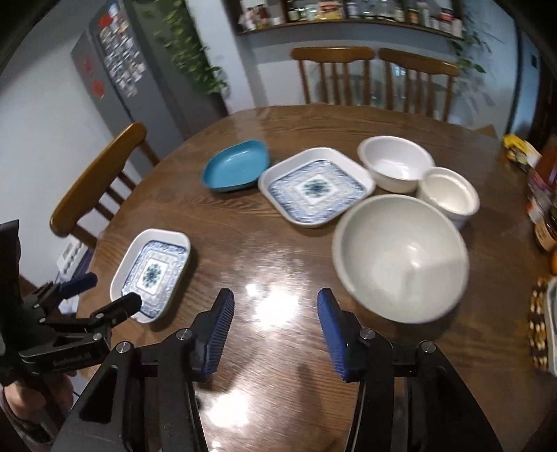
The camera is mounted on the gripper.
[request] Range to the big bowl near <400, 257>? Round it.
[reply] Roughly 20 centimetres
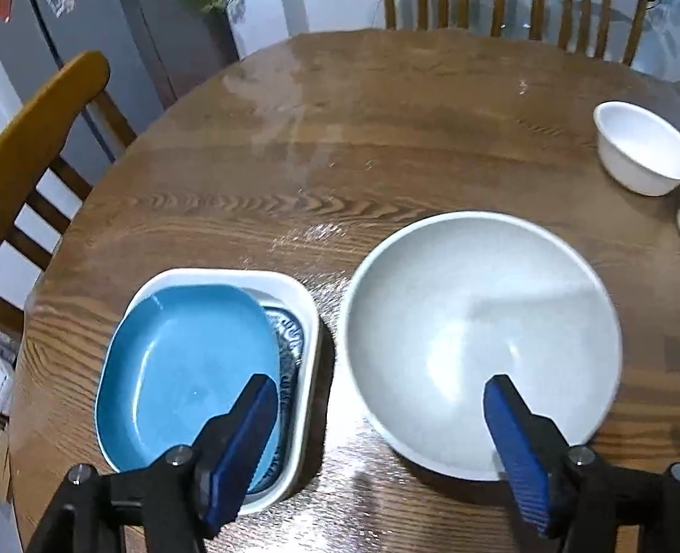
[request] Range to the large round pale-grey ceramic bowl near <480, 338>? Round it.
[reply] Roughly 21 centimetres
